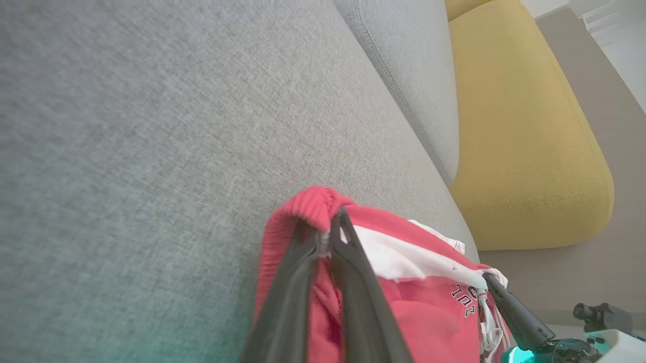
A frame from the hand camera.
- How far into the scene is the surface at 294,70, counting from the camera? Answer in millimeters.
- 176mm
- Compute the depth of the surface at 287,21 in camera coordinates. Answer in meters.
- 0.184m
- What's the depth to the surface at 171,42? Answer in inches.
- 4.3in
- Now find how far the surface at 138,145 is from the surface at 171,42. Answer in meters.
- 0.053m
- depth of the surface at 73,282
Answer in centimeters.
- 7.1cm
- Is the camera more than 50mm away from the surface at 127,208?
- yes
